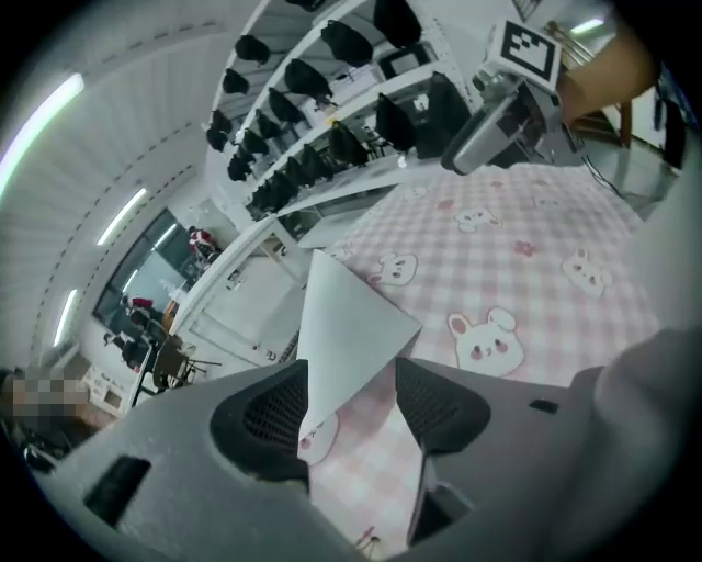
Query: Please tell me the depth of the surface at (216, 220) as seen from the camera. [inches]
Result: 124.3 inches.
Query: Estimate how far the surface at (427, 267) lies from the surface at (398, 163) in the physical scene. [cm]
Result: 96.7 centimetres.
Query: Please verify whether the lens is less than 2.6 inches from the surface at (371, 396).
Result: No.
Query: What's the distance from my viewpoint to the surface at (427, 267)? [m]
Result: 0.240 metres.
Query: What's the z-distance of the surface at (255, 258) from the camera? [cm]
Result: 334.5 centimetres.
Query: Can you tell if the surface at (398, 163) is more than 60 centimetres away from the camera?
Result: Yes.
